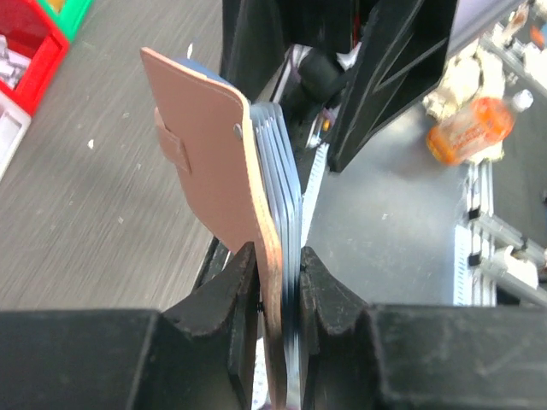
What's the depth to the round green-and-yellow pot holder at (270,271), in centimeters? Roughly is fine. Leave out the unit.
No round green-and-yellow pot holder in this image
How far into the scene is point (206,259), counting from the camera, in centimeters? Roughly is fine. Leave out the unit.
49
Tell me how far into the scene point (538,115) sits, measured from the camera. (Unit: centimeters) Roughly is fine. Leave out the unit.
339
